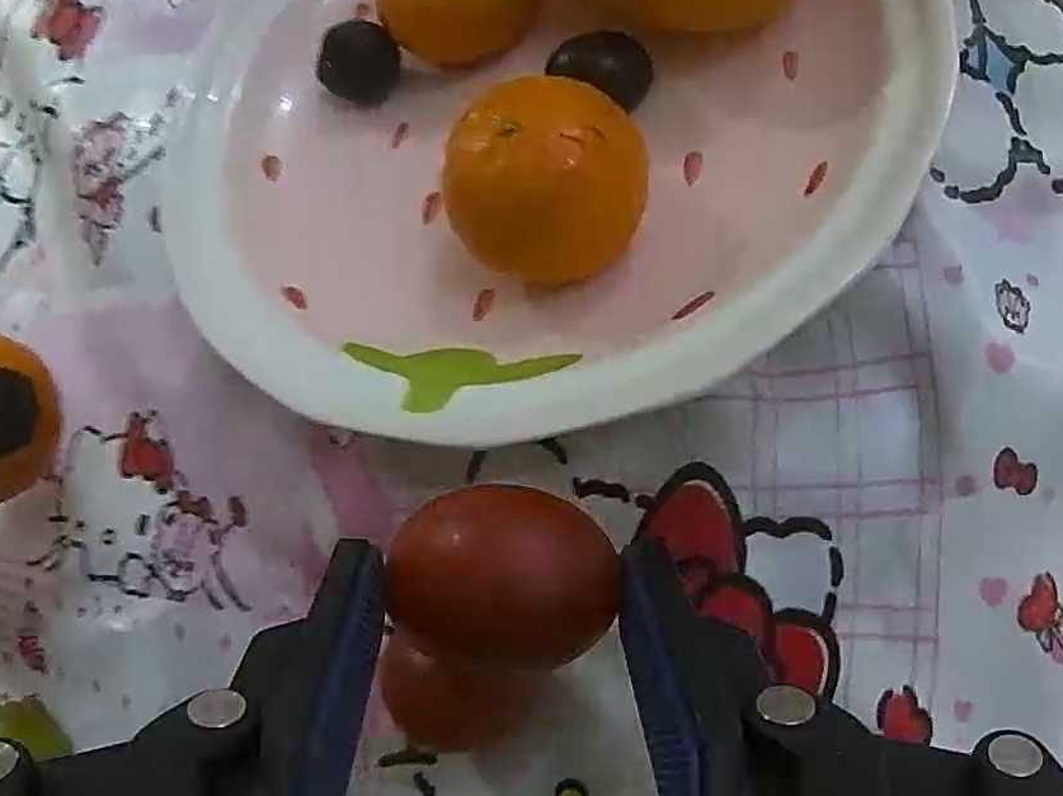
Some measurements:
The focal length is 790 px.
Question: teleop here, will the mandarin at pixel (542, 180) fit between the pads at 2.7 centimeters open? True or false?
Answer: False.

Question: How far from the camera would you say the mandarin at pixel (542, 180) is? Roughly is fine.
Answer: Roughly 15 centimeters.

